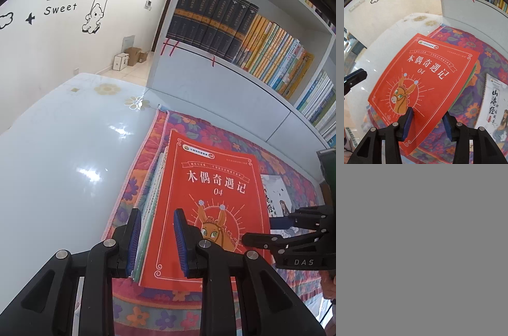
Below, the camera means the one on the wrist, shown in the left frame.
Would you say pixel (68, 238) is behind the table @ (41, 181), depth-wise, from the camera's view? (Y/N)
N

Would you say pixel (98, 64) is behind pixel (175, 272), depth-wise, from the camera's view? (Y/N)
Y

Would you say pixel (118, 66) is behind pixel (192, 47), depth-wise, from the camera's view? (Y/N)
Y

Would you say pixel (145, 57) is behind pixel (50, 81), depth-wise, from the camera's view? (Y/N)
Y

